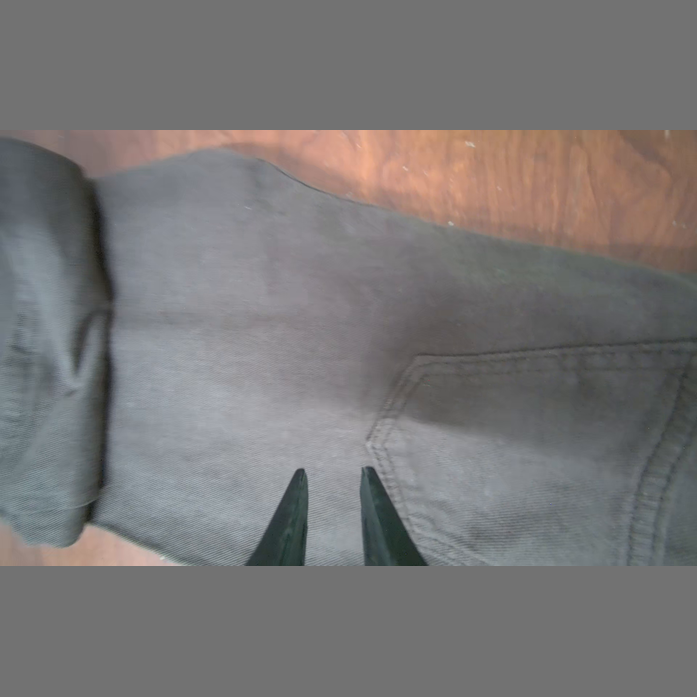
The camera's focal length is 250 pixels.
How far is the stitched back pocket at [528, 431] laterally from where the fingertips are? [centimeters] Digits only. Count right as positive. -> 11.1
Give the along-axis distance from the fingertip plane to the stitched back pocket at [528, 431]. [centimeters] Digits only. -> 4.0
